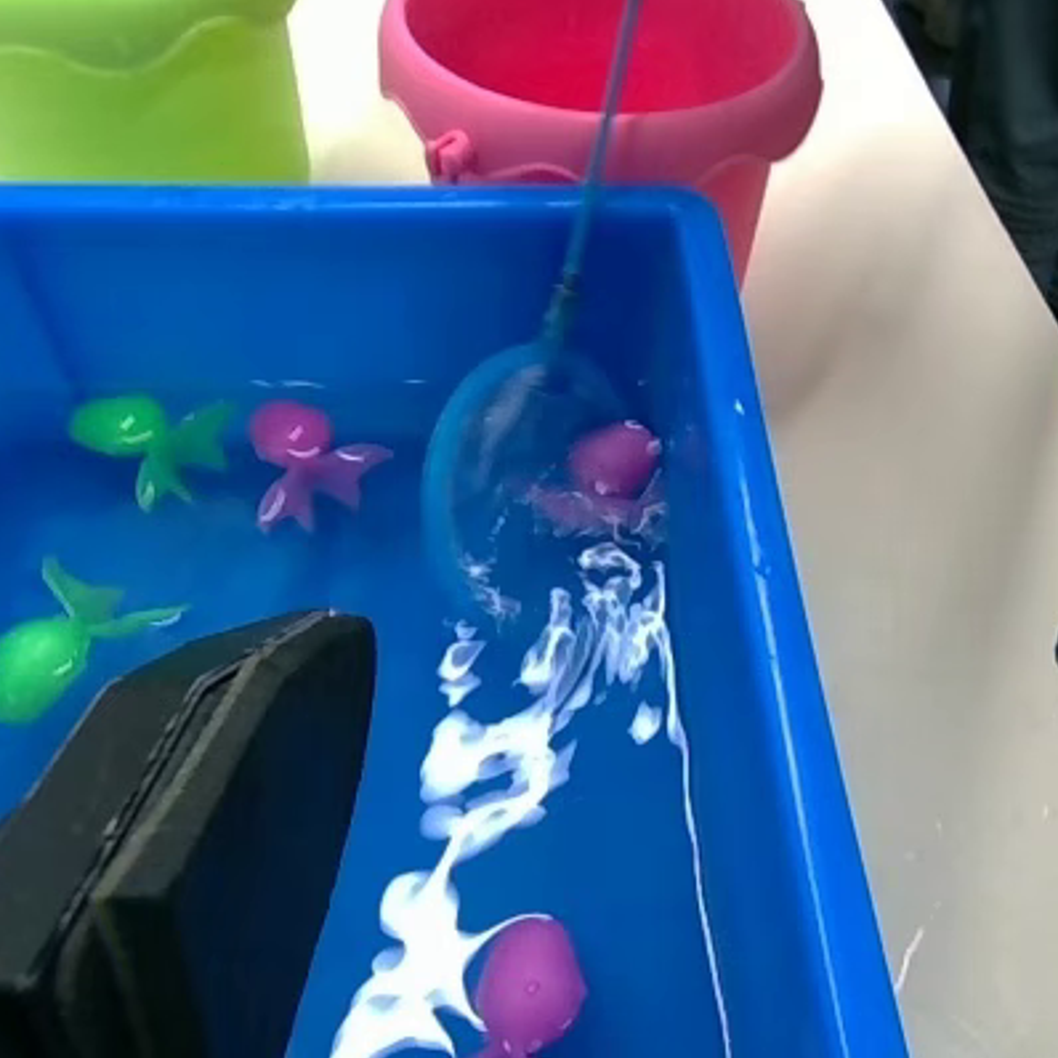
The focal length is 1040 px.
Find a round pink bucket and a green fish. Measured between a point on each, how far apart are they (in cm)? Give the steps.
Round pink bucket: at (493, 38), depth ≈ 26.9 cm
Green fish: at (126, 423), depth ≈ 23.4 cm
Gap across the image ≈ 13.2 cm
Depth gap = 26.9 - 23.4 = 3.5 cm
Distance = √(gap across the image² + depth gap²) = √(13.2² + 3.5²) = 13.7 cm
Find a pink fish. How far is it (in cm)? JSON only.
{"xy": [527, 1000], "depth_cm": 16.2}
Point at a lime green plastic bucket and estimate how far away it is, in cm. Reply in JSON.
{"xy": [86, 65], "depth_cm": 23.4}
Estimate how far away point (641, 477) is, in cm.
23.2
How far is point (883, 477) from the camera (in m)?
0.28
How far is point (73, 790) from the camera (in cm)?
6.0
